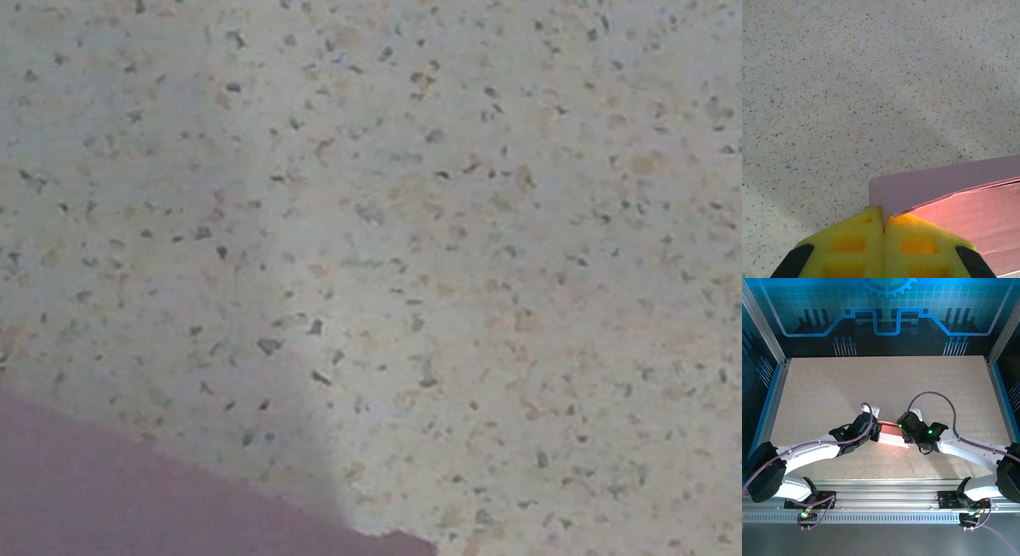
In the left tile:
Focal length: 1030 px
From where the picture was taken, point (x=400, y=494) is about 7.6 in away.
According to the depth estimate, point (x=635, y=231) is 8.2 in from the camera.
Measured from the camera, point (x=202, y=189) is 8.2 in away.
